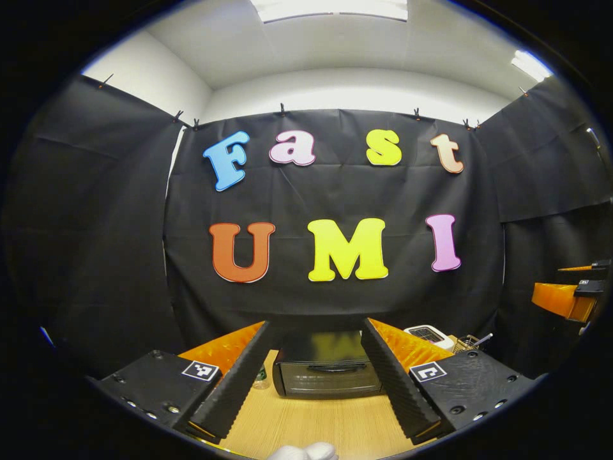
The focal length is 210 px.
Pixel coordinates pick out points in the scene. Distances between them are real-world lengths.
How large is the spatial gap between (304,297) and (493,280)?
0.898 metres

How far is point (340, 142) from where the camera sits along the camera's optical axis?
2.854ft

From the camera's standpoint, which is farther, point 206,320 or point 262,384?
point 206,320

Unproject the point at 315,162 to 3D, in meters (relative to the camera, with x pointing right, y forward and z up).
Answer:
(0.035, 0.866, 0.342)

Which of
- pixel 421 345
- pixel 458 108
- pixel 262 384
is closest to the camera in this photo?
pixel 421 345

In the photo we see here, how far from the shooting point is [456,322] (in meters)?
0.688

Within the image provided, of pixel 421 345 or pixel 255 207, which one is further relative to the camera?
pixel 255 207

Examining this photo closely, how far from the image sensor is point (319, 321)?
75.5 centimetres

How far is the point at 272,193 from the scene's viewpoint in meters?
0.854

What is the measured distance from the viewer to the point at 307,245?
2.664ft

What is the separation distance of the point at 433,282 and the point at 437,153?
0.721m

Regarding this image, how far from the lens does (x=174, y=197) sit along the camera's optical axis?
2.757ft

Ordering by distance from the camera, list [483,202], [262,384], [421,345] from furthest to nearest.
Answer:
[483,202] > [262,384] > [421,345]

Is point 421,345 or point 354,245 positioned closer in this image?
point 421,345

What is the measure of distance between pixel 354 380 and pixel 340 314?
1.329 ft

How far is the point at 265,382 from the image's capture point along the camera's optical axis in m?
0.428

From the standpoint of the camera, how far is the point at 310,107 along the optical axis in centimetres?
97.2

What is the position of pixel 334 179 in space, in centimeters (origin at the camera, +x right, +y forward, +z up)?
(11.7, 84.7, 24.9)

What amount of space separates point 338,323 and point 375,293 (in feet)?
0.682

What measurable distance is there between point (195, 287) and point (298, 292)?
47.3cm

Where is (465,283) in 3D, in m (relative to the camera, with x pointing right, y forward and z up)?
(0.744, 0.710, -0.286)

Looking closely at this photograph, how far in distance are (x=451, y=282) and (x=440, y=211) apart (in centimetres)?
37.8

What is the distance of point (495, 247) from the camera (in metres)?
0.641
